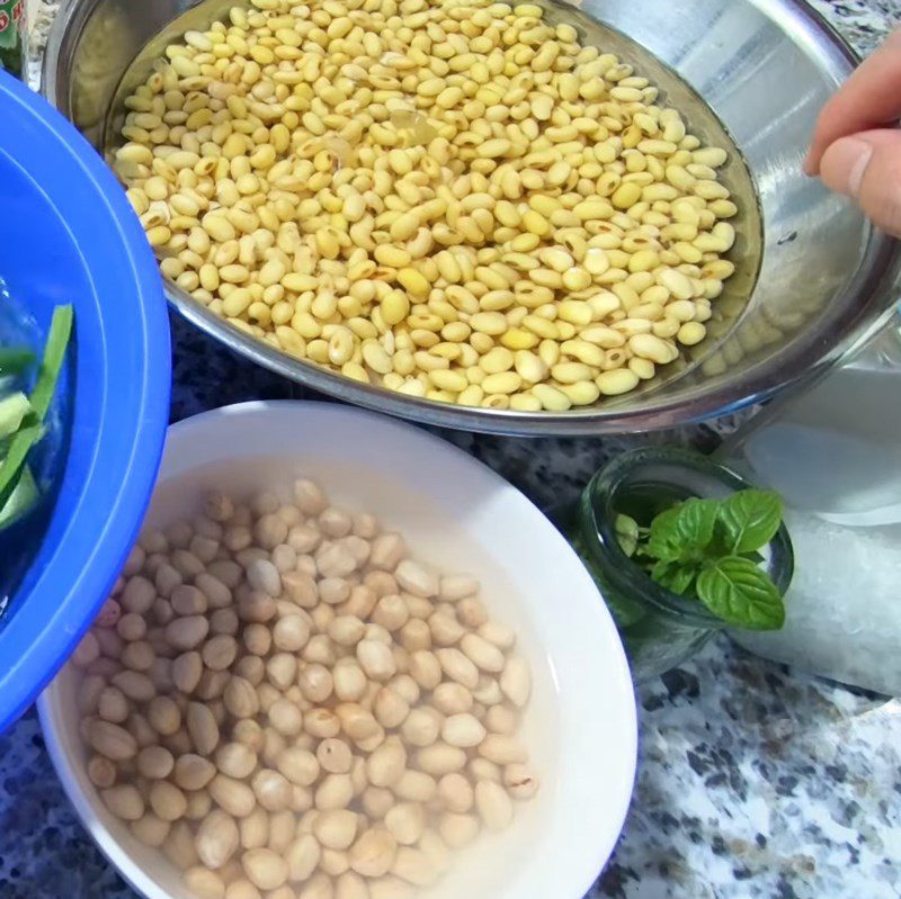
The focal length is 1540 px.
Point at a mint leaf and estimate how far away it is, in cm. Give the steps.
Pixel: (741, 594)
Edges: (703, 571), (784, 621)
Size in the image = sqrt((784 - 703)**2 + (621 - 571)**2) = 95 px
Physical size ~ 3.3 cm
Depth = focal length * physical size / size in the image = 1540 * 3.3 / 95 = 53.5 cm
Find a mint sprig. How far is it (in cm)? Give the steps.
Pixel: (713, 555)
Edges: (618, 517), (781, 595)
Size in the image = sqrt((781 - 618)**2 + (595 - 517)**2) = 181 px
Physical size ~ 6.3 cm
Depth = focal length * physical size / size in the image = 1540 * 6.3 / 181 = 53.6 cm
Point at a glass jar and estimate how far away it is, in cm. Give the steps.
Pixel: (625, 580)
Edges: (643, 449), (668, 670)
Size in the image = sqrt((668 - 643)**2 + (670 - 449)**2) = 222 px
Physical size ~ 8.3 cm
Depth = focal length * physical size / size in the image = 1540 * 8.3 / 222 = 57.6 cm
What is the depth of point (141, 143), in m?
0.667
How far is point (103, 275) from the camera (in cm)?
45.9
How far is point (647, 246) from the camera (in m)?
0.681
